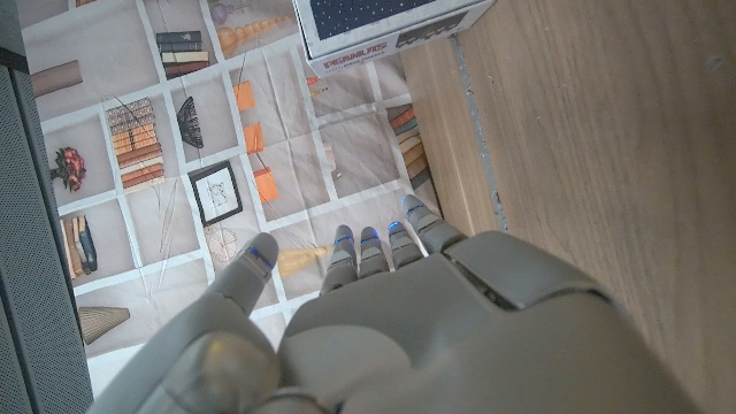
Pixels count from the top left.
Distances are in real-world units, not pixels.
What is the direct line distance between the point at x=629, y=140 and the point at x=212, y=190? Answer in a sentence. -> Taking depth into account, the point at x=629, y=140 and the point at x=212, y=190 are 61.5 centimeters apart.
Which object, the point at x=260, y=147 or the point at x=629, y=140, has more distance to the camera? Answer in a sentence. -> Comparing how far the point at x=260, y=147 and the point at x=629, y=140 are from the camera, the farther is the point at x=260, y=147.
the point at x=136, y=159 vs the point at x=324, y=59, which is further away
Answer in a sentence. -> Of the two, the point at x=136, y=159 and the point at x=324, y=59, the farther is the point at x=136, y=159.
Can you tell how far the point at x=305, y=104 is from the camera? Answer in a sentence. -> From the viewpoint of this photo, the point at x=305, y=104 is 55.1 centimeters away.
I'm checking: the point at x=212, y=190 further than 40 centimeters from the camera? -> yes
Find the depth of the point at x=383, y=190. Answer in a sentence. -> The camera sees the point at x=383, y=190 at a depth of 51.6 centimeters.
